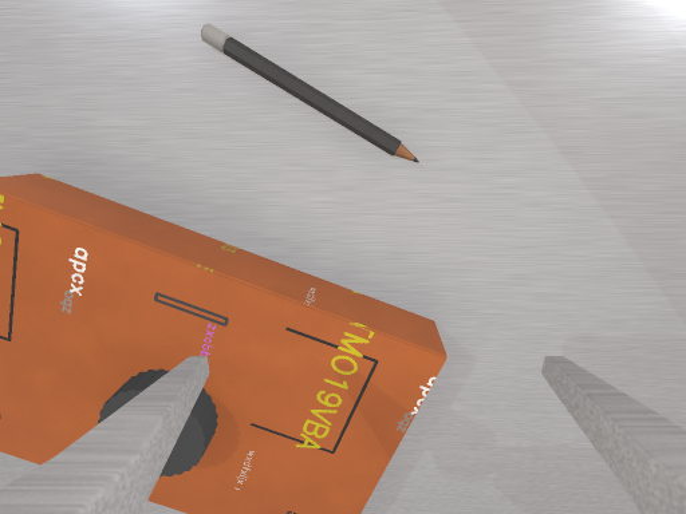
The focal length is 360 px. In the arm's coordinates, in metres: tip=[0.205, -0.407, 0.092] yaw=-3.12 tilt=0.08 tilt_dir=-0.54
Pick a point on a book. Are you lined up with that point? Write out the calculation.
Book: at (174, 296)
Where the gripper would land: (372, 269)
Offset right in the image ≈ -0.093 m
Offset up in the image ≈ -0.002 m
Image right, in the arm's axes = (cos(yaw), sin(yaw)) = (cos(-3.12), sin(-3.12)) = (-1.000, -0.022)
Image up, in the arm's axes = (-sin(yaw), cos(yaw)) = (0.022, -1.000)
Move = offset right × image right + offset up × image up = -0.093 × (-1.000, -0.022) + (-0.002) × (0.022, -1.000) = (0.093, 0.004) m
Goal = tip + move = (0.205, -0.407) + (0.093, 0.004) = (0.298, -0.403) m
Distance to move = √(0.093² + 0.004²) = 0.093 m
Lined up (within 0.02 m)? 0.093 ≥ 0.02, so no
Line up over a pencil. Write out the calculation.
Pencil: at (304, 91)
Where the gripper would land: (372, 269)
Offset right in the image ≈ -0.033 m
Offset up in the image ≈ 0.088 m
Image right, in the arm's axes = (cos(yaw), sin(yaw)) = (cos(-3.12), sin(-3.12)) = (-1.000, -0.022)
Image up, in the arm's axes = (-sin(yaw), cos(yaw)) = (0.022, -1.000)
Move = offset right × image right + offset up × image up = -0.033 × (-1.000, -0.022) + 0.088 × (0.022, -1.000) = (0.035, -0.087) m
Goal = tip + move = (0.205, -0.407) + (0.035, -0.087) = (0.240, -0.494) m
Distance to move = √(0.035² + (-0.087)²) = 0.094 m
Lined up before the move (within 0.02 m)? 0.094 ≥ 0.02, so no
